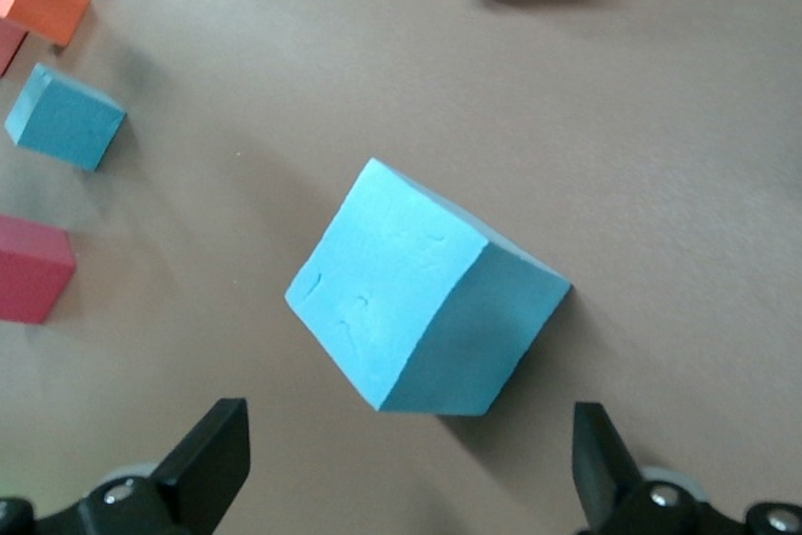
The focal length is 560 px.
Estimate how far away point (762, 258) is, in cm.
17.1
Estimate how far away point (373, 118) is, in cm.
30.0
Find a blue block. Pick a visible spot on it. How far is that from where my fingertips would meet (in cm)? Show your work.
Where the fingertips would meet: pixel (416, 414), depth ≈ 16.4 cm
Blue block: pixel (425, 303), depth ≈ 16.4 cm
Ahead = object depth - fingertip depth = 16.4 - 16.4 = 0.0 cm
Right of the fingertips ≈ 0.3 cm
Down from the fingertips ≈ -3.3 cm
Total distance = √(ahead² + right² + down²) = √(0.0² + 0.3² + (-3.3)²) = 3.3 cm
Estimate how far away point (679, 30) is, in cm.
21.3
